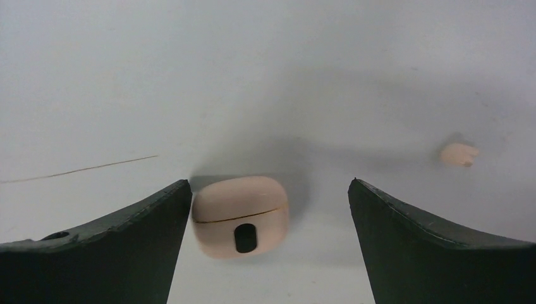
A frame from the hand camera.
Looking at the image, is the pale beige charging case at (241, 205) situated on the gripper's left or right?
left
